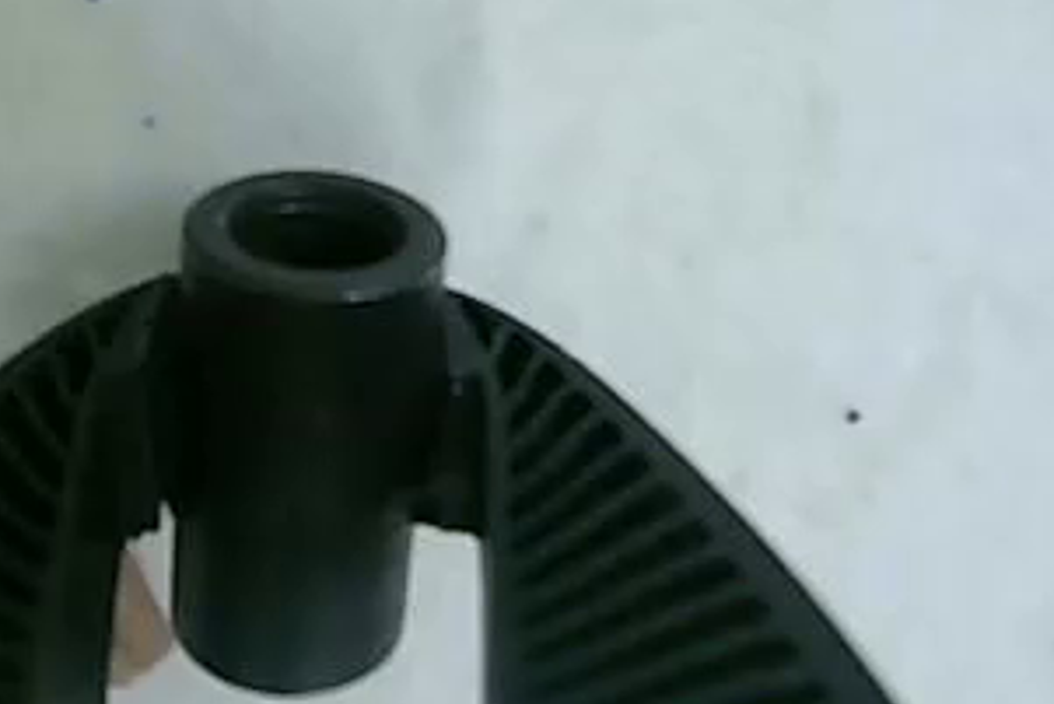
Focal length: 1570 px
* **gripper opening for the sleeve:** 21 mm.
* **length of the sleeve:** 40 mm.
